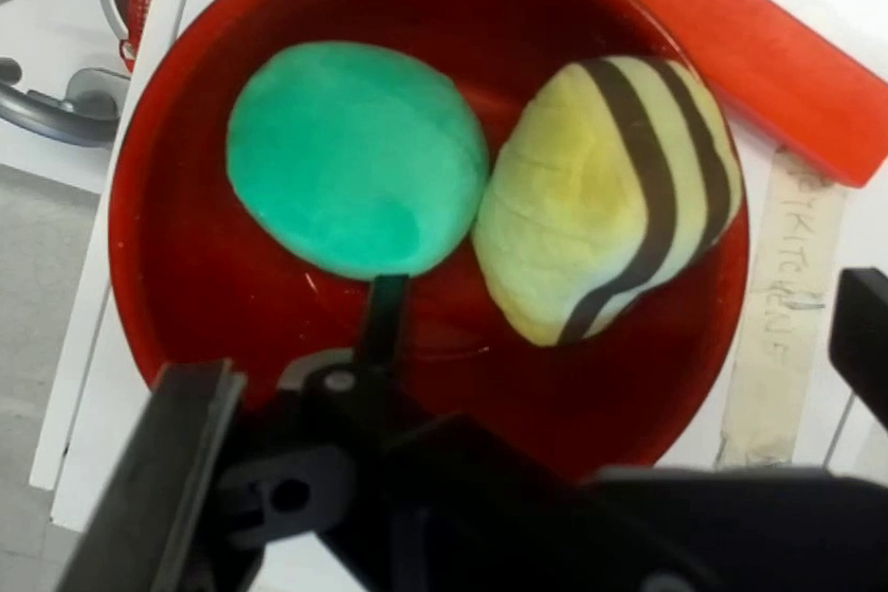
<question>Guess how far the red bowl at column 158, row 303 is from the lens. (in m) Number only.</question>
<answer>0.193</answer>
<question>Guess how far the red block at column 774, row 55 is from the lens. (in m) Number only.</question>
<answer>0.225</answer>
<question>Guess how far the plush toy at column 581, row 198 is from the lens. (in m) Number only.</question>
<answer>0.164</answer>
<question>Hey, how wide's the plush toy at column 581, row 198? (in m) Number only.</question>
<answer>0.051</answer>
